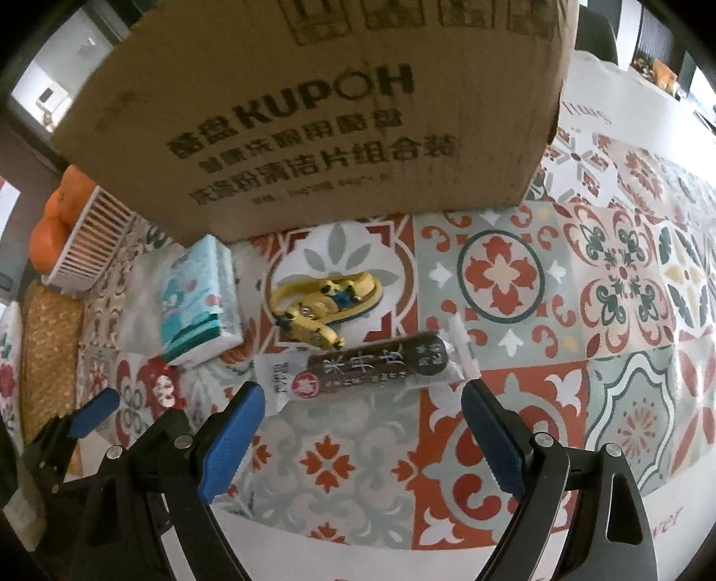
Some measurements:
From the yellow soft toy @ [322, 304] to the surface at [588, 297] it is 14.8 centimeters.
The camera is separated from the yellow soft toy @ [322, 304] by 13.1 centimeters.
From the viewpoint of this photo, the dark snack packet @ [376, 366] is 12.0 centimeters away.
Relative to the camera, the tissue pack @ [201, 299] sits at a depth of 13.6 centimeters.
